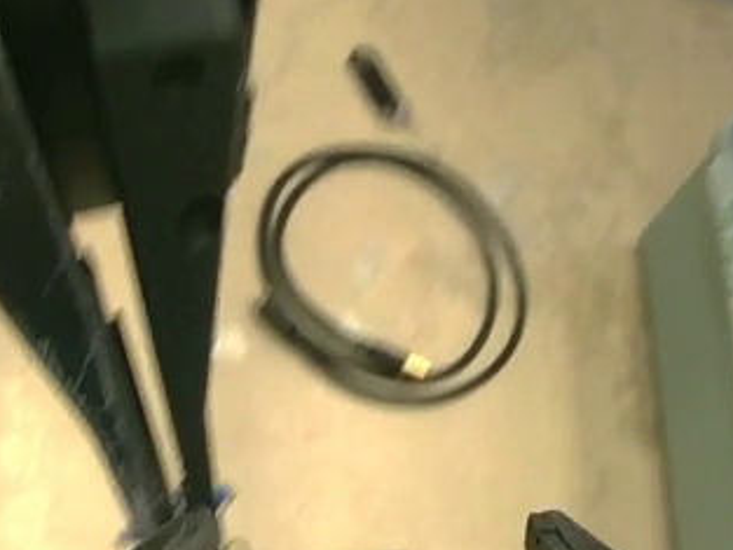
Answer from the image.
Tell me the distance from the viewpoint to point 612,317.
620 millimetres.
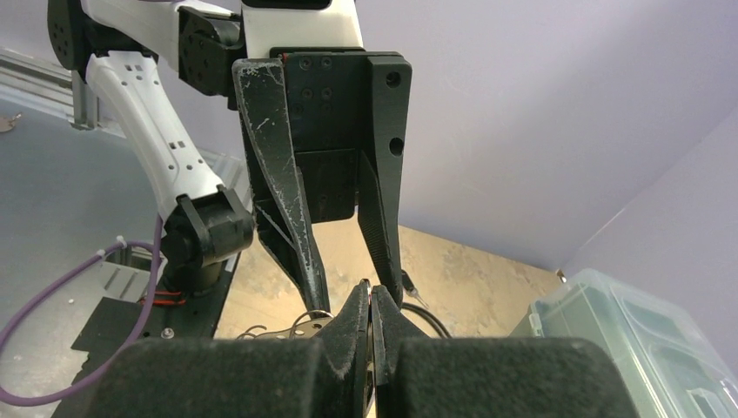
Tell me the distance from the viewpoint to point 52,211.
486 millimetres.
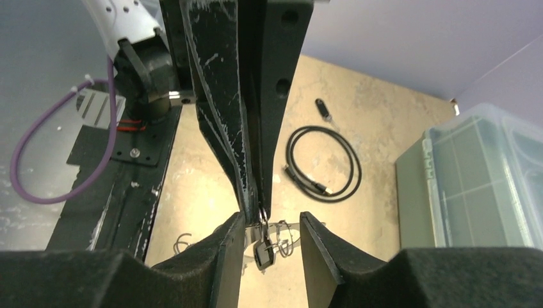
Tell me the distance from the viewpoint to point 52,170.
373 millimetres.
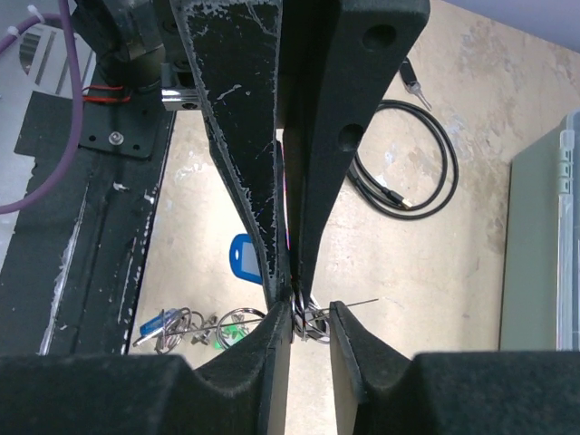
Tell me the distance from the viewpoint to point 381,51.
92 millimetres.
